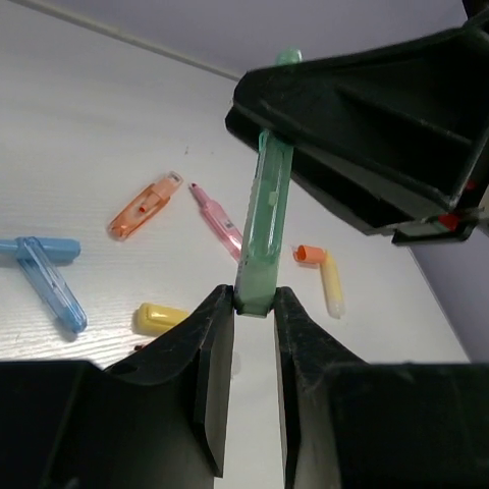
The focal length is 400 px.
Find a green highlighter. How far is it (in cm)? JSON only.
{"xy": [267, 234], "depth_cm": 13.2}
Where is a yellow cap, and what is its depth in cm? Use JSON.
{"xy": [159, 319], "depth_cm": 35.0}
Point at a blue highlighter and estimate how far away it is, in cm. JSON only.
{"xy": [51, 287], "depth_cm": 30.8}
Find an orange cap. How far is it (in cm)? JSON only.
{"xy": [312, 255], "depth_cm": 53.8}
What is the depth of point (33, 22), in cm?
46.2
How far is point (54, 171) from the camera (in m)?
0.38
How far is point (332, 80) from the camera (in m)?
0.13
